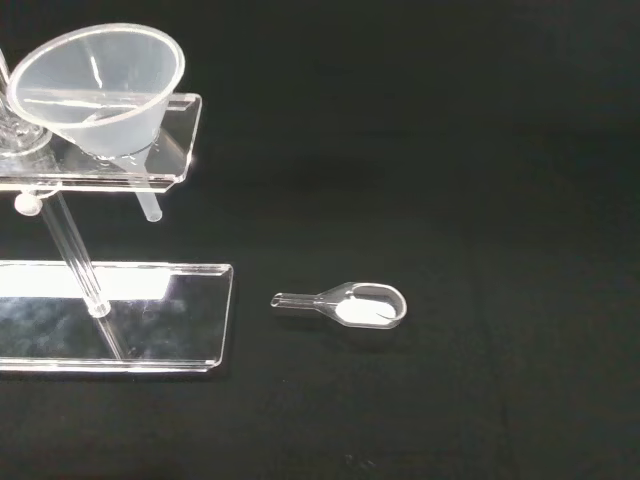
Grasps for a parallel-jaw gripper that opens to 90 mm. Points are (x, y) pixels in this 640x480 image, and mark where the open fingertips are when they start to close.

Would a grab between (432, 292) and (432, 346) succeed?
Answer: No

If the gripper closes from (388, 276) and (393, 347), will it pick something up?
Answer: Yes

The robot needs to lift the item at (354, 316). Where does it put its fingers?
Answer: [[340, 277], [412, 340]]

